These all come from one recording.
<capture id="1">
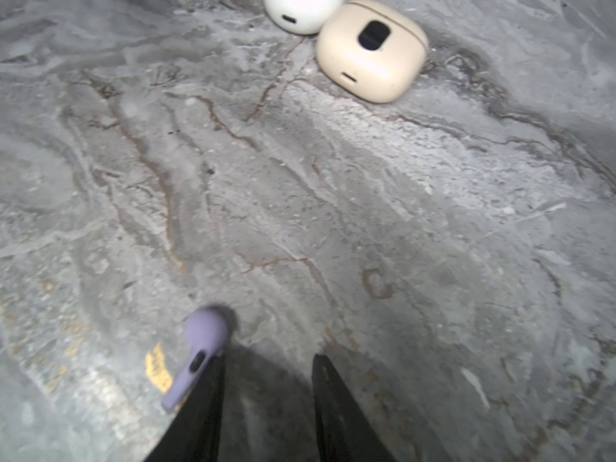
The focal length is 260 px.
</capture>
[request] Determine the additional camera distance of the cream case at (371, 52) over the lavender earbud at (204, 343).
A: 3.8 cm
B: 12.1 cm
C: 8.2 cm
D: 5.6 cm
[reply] A: 3.8 cm
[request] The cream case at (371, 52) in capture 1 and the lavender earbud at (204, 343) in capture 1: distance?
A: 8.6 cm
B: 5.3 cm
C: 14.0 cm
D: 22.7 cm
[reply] C: 14.0 cm
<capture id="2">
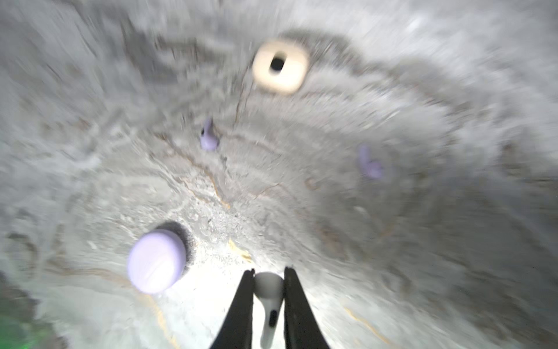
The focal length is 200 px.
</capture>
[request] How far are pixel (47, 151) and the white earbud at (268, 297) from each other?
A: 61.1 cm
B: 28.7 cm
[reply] B: 28.7 cm
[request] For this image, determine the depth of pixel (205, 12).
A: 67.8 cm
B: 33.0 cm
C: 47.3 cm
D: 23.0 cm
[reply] D: 23.0 cm
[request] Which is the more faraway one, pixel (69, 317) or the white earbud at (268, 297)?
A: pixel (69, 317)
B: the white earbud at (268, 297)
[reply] A: pixel (69, 317)
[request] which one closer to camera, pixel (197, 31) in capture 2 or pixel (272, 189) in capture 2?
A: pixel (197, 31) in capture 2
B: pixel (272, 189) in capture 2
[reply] B: pixel (272, 189) in capture 2
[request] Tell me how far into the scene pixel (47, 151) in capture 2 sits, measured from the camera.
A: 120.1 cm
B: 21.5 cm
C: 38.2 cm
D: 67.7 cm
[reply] B: 21.5 cm
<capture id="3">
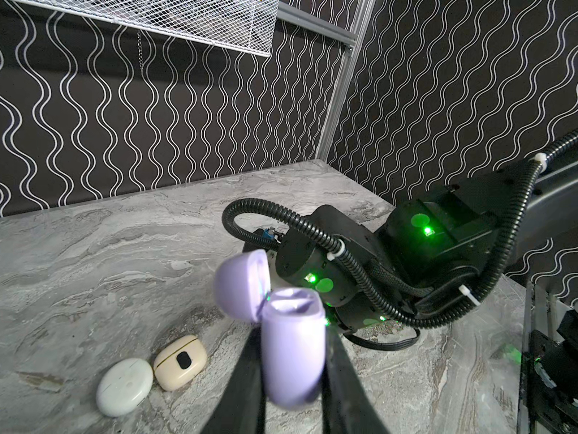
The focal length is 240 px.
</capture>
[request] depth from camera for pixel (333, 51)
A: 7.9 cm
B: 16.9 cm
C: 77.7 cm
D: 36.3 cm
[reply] C: 77.7 cm
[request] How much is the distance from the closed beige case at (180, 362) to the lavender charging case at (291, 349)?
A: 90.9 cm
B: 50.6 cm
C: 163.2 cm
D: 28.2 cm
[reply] D: 28.2 cm
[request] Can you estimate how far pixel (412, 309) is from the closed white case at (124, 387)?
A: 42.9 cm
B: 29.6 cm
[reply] B: 29.6 cm
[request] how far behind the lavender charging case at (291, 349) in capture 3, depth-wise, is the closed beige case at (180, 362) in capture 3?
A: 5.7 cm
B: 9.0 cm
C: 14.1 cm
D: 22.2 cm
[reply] D: 22.2 cm
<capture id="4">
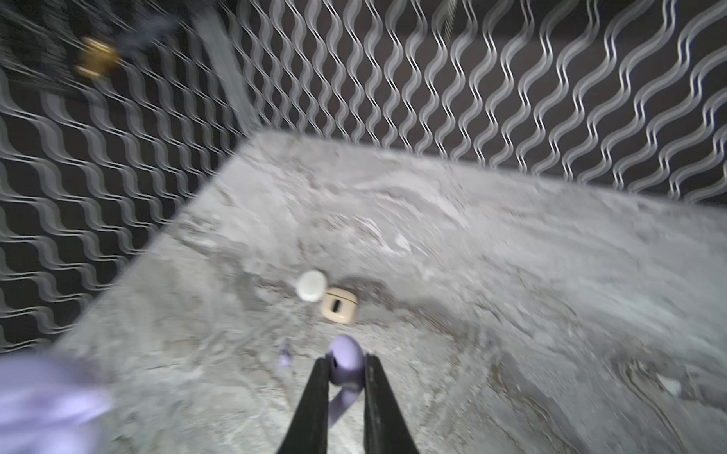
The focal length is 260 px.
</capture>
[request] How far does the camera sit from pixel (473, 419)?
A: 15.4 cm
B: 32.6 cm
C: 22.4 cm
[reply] B: 32.6 cm
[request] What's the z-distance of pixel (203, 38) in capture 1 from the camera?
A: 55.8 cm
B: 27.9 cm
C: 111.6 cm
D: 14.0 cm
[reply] D: 14.0 cm
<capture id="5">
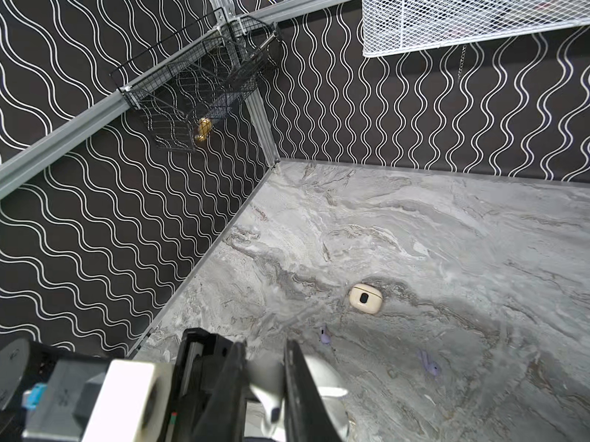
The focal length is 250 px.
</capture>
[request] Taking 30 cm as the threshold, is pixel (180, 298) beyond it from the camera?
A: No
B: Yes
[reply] B: Yes
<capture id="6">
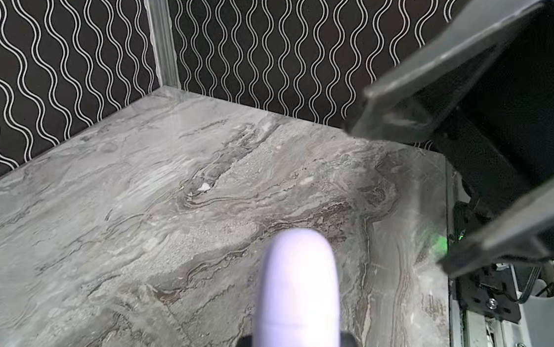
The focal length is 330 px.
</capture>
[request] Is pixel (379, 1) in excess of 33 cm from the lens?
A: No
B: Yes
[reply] B: Yes
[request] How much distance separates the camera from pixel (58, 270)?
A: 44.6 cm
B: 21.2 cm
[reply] A: 44.6 cm
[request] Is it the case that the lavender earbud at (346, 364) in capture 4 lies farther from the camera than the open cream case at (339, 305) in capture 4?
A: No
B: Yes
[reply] A: No
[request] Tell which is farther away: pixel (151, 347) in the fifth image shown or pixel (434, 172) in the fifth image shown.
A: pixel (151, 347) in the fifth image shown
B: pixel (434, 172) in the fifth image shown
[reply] B: pixel (434, 172) in the fifth image shown
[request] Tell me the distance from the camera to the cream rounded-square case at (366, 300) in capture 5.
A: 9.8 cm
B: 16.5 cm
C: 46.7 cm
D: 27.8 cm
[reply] C: 46.7 cm
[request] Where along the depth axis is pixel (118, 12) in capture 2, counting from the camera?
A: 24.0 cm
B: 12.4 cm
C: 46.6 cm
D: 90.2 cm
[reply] A: 24.0 cm
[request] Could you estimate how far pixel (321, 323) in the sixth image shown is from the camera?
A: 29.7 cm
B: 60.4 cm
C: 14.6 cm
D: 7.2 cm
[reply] D: 7.2 cm
